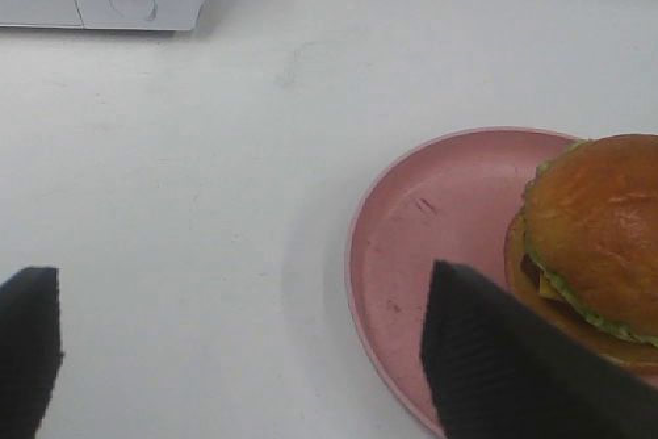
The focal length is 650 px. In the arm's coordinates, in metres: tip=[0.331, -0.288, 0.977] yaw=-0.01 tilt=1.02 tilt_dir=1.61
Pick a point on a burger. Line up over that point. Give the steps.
Burger: pixel (599, 233)
Going straight down, the gripper lands: below the image
Error right in the image ≈ 0.152 m
Error up in the image ≈ 0.099 m
Image right, in the arm's axes = (cos(yaw), sin(yaw)) = (cos(-0.01), sin(-0.01)) = (1.000, -0.010)
Image up, in the arm's axes = (-sin(yaw), cos(yaw)) = (0.010, 1.000)
Move = error right * image right + error up * image up = 0.152 * (1.000, -0.010) + 0.099 * (0.010, 1.000) = (0.153, 0.097) m
Goal = tip + move = (0.331, -0.288) + (0.153, 0.097) = (0.484, -0.191) m
Length of the move = sqrt(0.153^2 + 0.097^2) = 0.181 m
Lined up to begin with (within 0.02 m)? 0.181 >= 0.02, so no
